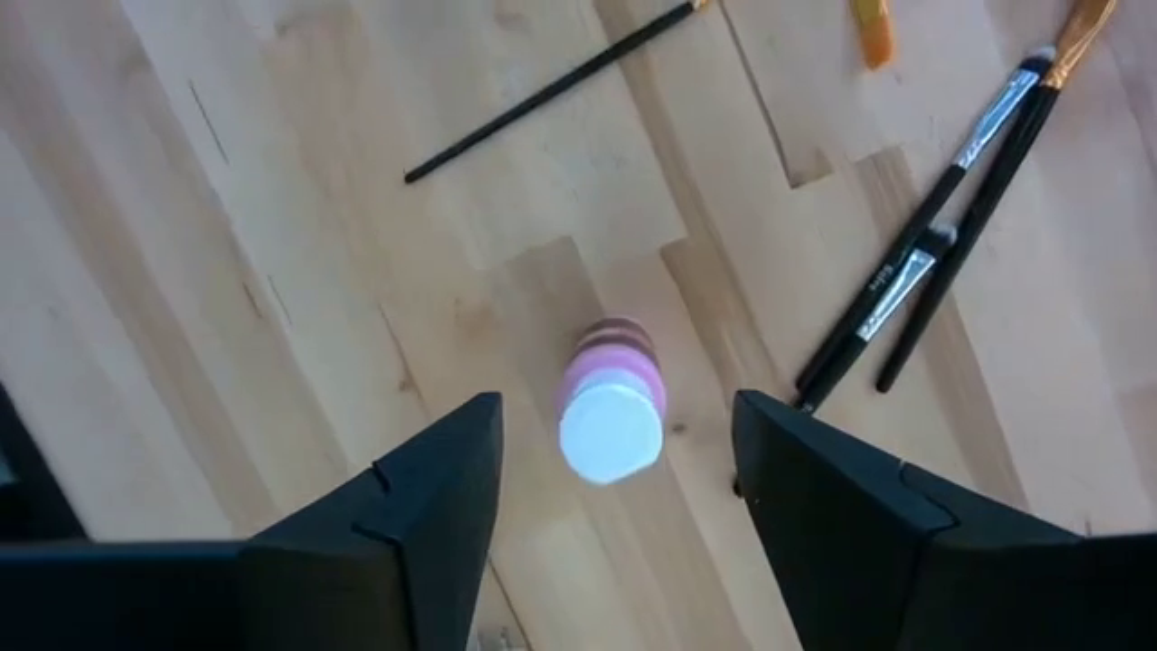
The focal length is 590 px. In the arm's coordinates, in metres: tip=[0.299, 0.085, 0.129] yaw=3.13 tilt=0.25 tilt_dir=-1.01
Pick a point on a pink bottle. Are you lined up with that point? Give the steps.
Pink bottle: pixel (611, 407)
Going straight down, the gripper lands at: (642, 355)
Gap right in the image ≈ -0.007 m
Gap up in the image ≈ -0.009 m
Image right, in the arm's axes = (cos(yaw), sin(yaw)) = (cos(3.13), sin(3.13)) = (-1.000, 0.012)
Image up, in the arm's axes = (-sin(yaw), cos(yaw)) = (-0.012, -1.000)
Move = gap right · image right + gap up · image up = -0.007 · (-1.000, 0.012) + (-0.009) · (-0.012, -1.000) = (0.007, 0.009) m
Goal = tip + move = (0.299, 0.085) + (0.007, 0.009) = (0.306, 0.094) m
Length of the move = √(0.007² + 0.009²) = 0.011 m
Lined up (within 0.02 m)? 0.011 < 0.02, so yes
